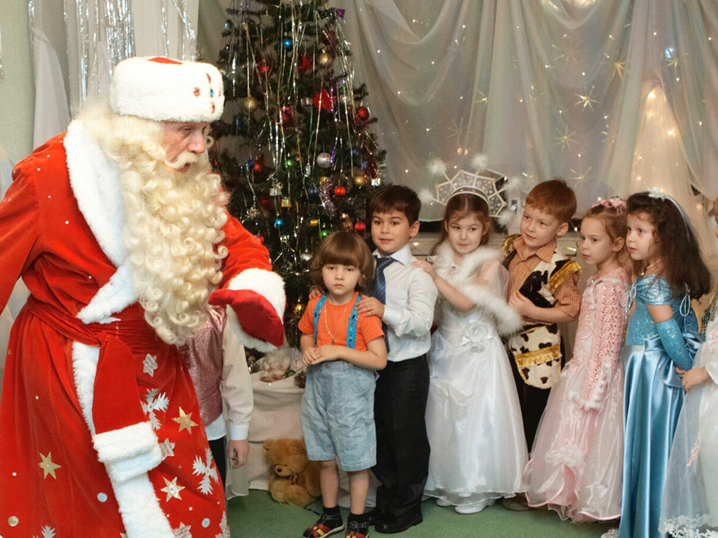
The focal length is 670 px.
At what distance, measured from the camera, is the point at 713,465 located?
8.38 feet

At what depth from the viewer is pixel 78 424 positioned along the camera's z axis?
1758mm

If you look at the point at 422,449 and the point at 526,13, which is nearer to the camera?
the point at 422,449

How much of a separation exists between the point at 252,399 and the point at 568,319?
1.64 metres

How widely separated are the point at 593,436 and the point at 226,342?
1723mm

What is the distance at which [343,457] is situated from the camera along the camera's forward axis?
9.90 feet

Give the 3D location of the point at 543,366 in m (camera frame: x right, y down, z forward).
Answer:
(0.94, 0.50, 3.44)

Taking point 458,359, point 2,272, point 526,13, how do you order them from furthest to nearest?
point 526,13, point 458,359, point 2,272

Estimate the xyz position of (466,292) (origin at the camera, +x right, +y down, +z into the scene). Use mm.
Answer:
(526, 116, 3295)

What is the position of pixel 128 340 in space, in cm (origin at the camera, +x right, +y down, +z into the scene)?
(-62, 19, 182)

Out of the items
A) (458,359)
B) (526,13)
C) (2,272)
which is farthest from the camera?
(526,13)

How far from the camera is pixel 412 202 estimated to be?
10.9ft

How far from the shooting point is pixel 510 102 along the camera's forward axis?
13.7ft

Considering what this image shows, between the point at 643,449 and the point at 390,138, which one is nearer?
the point at 643,449

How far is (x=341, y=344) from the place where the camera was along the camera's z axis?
3.06 m

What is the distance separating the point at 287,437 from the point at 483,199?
5.38 ft

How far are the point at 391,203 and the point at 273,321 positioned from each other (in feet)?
5.40

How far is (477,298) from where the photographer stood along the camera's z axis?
10.7ft

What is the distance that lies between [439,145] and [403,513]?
7.76ft

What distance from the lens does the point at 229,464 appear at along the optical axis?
11.1ft

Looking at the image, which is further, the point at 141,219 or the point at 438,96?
the point at 438,96

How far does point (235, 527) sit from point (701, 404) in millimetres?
2146

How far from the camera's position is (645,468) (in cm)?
283
